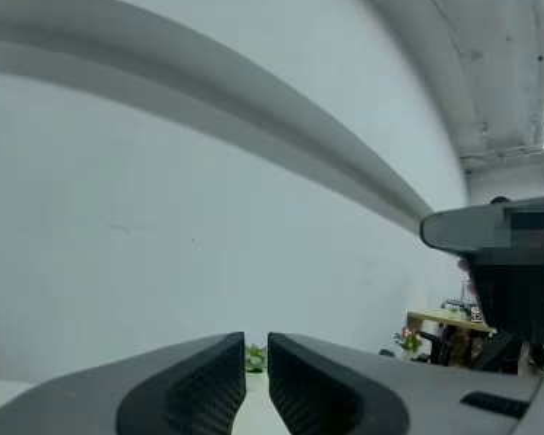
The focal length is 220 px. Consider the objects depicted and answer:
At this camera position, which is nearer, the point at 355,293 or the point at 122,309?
the point at 122,309

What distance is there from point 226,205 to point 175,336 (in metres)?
0.362

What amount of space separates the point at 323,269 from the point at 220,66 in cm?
74.1

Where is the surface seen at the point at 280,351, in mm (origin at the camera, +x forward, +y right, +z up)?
(91, 4, -61)

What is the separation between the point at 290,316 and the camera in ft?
2.285

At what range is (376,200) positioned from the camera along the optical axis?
43.75 inches

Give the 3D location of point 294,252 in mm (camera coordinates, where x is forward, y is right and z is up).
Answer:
(724, 75, -116)

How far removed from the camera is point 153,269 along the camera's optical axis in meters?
0.453

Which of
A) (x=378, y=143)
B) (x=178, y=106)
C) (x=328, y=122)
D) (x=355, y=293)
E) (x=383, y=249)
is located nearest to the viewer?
(x=178, y=106)

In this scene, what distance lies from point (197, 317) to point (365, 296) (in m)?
0.834

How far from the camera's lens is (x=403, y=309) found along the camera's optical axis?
1.344 metres

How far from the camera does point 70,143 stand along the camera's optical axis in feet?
1.163

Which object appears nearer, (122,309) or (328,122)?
(122,309)

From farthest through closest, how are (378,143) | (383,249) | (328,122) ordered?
1. (383,249)
2. (378,143)
3. (328,122)

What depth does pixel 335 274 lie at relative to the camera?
0.856 m

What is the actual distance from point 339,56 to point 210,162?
26.47 inches

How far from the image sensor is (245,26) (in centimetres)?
46.4

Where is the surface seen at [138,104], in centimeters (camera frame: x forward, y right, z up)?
(44.9, -31.8, 27.9)

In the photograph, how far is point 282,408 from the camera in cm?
8.6

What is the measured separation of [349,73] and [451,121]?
282.1 centimetres

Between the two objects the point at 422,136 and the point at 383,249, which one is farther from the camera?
the point at 422,136

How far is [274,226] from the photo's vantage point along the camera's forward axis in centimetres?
67.6

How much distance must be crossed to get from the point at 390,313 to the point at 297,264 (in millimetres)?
909
